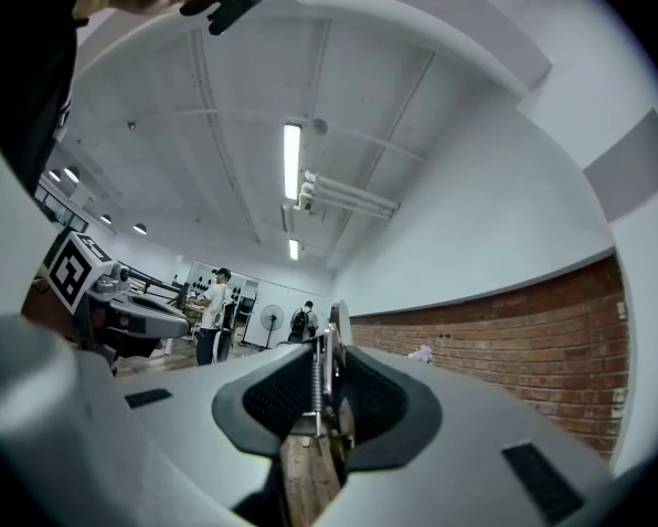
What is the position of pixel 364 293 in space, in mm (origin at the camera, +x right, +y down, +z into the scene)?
(550, 457, 2508)

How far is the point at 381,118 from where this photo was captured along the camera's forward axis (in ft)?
4.87

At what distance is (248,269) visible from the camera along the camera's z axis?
509.7 cm

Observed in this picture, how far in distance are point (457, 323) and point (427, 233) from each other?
77.7 centimetres

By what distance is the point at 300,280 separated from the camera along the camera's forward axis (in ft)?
17.19

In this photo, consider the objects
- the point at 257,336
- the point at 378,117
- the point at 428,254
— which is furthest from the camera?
the point at 257,336

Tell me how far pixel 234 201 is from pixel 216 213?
44.23 inches

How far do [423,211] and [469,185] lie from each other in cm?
56.0

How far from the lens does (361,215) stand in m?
2.90

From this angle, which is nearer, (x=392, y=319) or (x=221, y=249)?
(x=392, y=319)

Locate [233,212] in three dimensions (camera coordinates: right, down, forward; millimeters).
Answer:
(-2519, -1348, 3980)

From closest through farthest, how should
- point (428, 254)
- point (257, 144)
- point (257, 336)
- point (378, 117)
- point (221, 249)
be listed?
1. point (428, 254)
2. point (378, 117)
3. point (257, 144)
4. point (257, 336)
5. point (221, 249)

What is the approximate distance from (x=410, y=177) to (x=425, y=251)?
112.8 cm

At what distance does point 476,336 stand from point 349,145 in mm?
2353

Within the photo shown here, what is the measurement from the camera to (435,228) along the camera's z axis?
1248 mm

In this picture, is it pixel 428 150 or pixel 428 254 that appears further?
pixel 428 150

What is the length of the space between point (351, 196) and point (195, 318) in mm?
4403

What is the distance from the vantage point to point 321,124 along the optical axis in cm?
136.1

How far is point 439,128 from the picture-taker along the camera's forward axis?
1256mm

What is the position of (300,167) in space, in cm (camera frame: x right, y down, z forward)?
(-35.4, -121.3, 193.2)

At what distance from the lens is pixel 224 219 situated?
4.33 metres

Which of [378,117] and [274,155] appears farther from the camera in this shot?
[274,155]

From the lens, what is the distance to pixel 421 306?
1.22 metres
